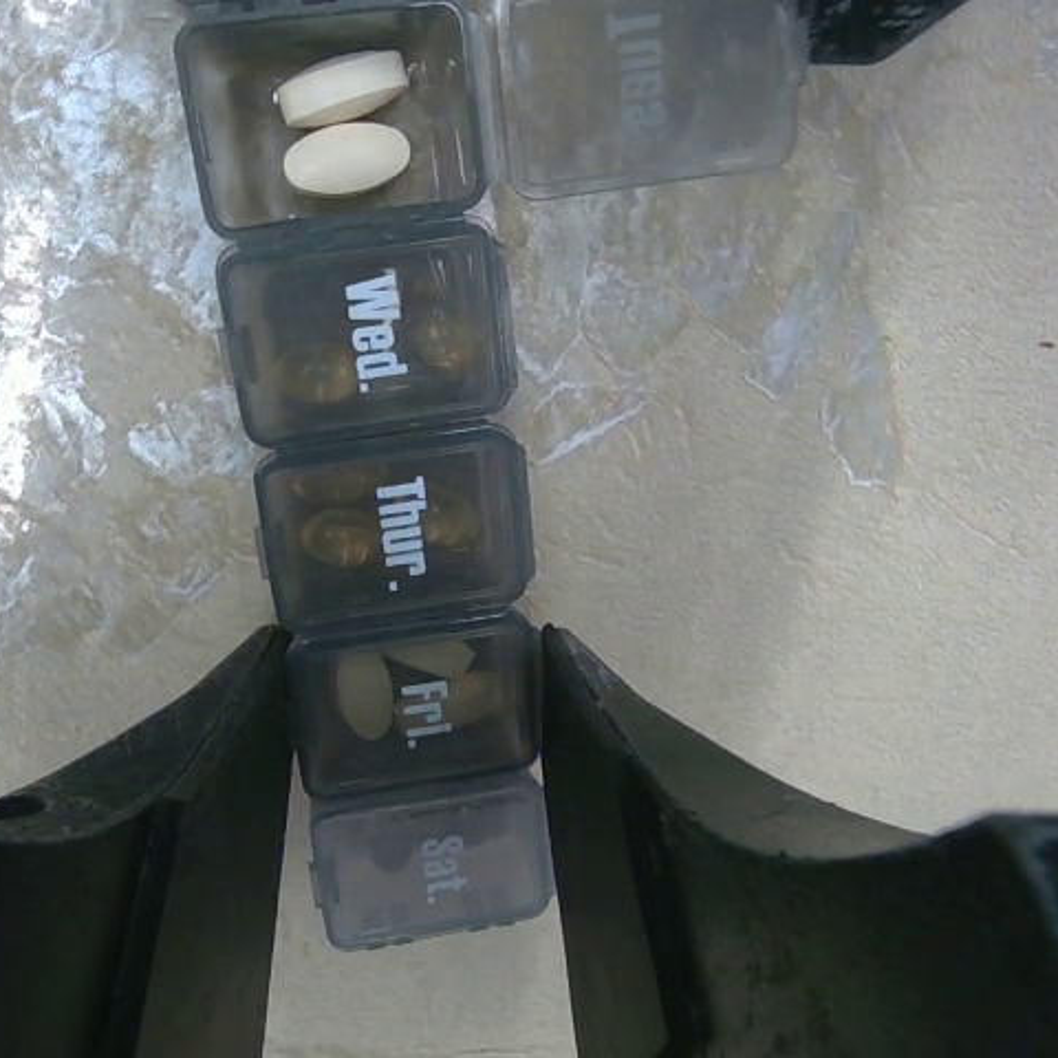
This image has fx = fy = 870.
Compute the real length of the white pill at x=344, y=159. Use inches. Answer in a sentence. In real life, the white pill at x=344, y=159 is about 0.7 inches long.
